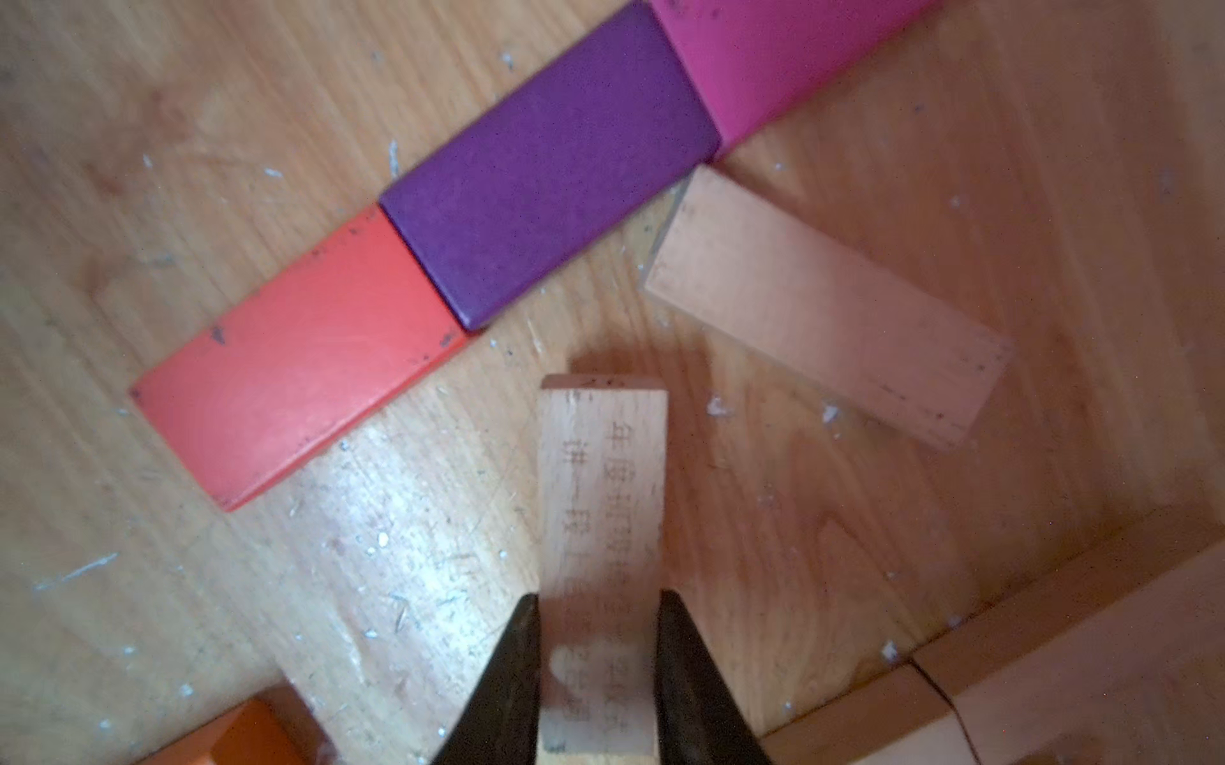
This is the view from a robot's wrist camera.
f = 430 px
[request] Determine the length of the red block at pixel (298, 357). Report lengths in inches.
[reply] 2.4 in
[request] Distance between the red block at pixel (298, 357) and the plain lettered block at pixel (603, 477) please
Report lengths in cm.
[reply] 6.3 cm
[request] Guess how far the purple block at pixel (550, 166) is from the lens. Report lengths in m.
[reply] 0.080 m
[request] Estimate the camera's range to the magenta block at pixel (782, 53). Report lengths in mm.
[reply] 79 mm
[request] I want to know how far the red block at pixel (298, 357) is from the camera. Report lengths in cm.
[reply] 8.4 cm
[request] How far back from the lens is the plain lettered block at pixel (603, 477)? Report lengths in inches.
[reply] 3.2 in
